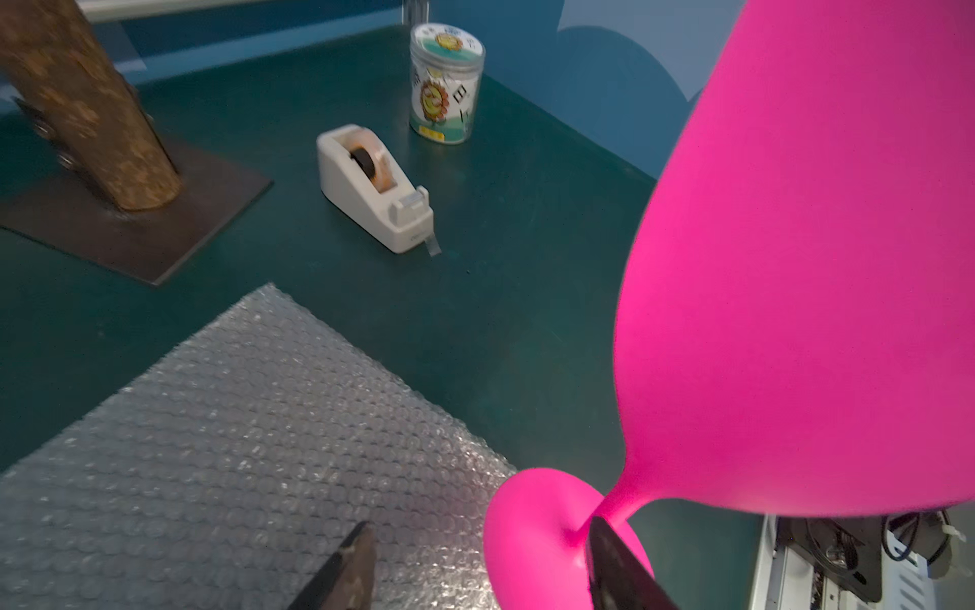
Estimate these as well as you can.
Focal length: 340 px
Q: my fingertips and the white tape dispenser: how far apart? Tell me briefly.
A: Around 263 millimeters to the white tape dispenser.
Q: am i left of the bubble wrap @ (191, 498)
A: no
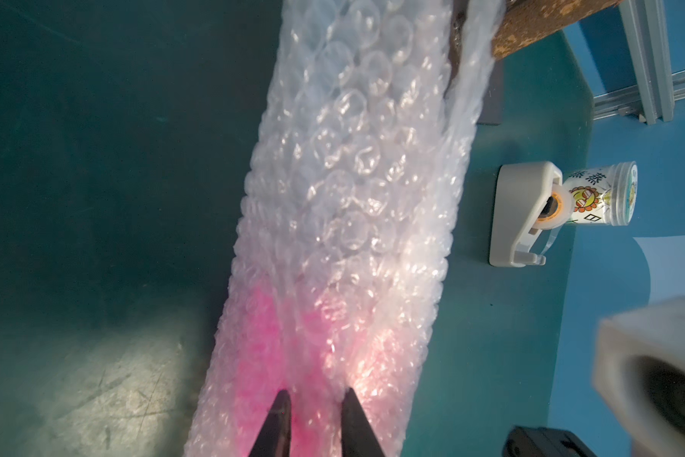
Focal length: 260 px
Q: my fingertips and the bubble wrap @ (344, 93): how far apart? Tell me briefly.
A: Around 90 millimeters to the bubble wrap.
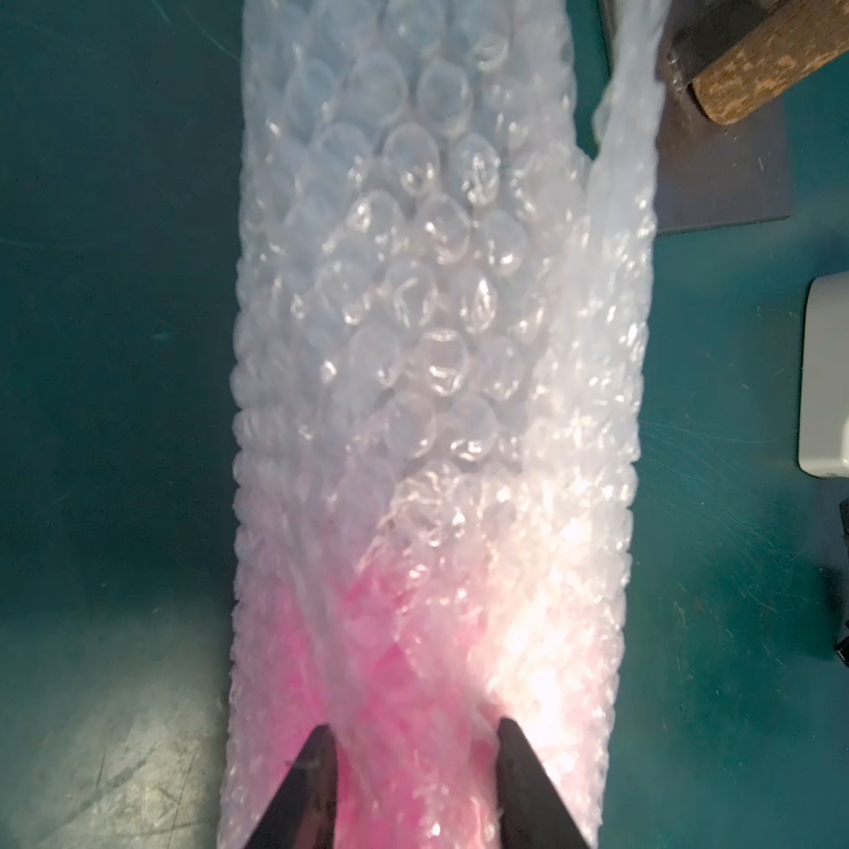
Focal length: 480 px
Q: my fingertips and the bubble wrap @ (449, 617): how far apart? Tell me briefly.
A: Around 20 millimeters to the bubble wrap.
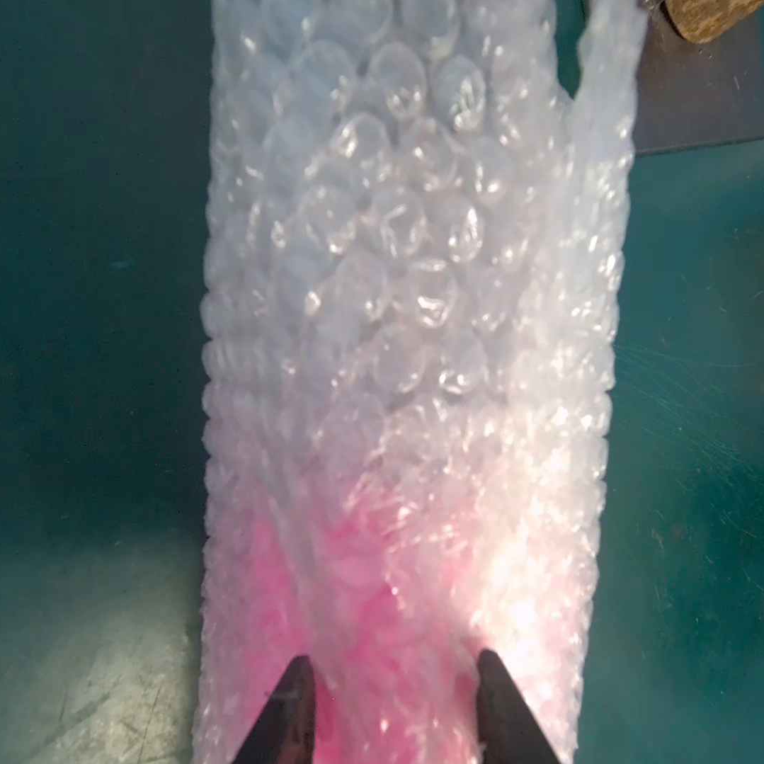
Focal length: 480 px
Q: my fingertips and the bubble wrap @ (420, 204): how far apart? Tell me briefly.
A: Around 77 millimeters to the bubble wrap.
